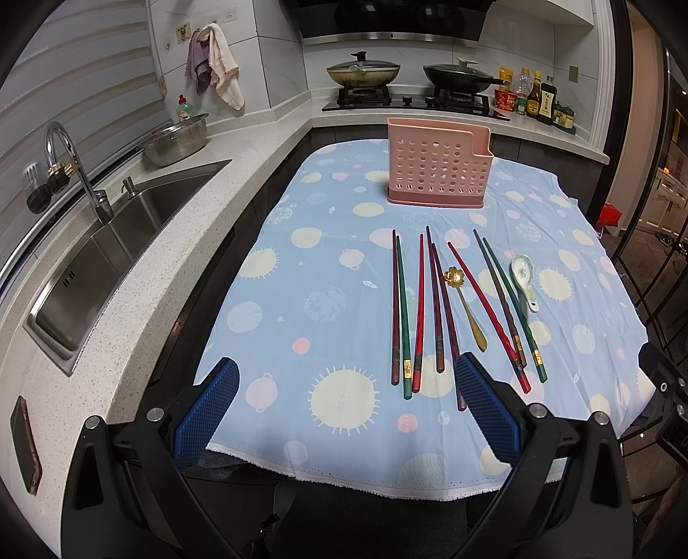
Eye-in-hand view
When the surface at [443, 434] and the surface at [344, 52] are compared by distance to the camera, the closer is the surface at [443, 434].
The camera sees the surface at [544, 144] at a depth of 720 mm.
Along the camera's viewing axis, the surface at [381, 257] is 364 mm out.
Measured from the camera, the surface at [307, 189] is 515 mm away.
Of the surface at [189, 145] and the surface at [163, 335], the one sitting further away is the surface at [189, 145].
distance from the surface at [189, 145] to the surface at [344, 52] is roughly 971 mm
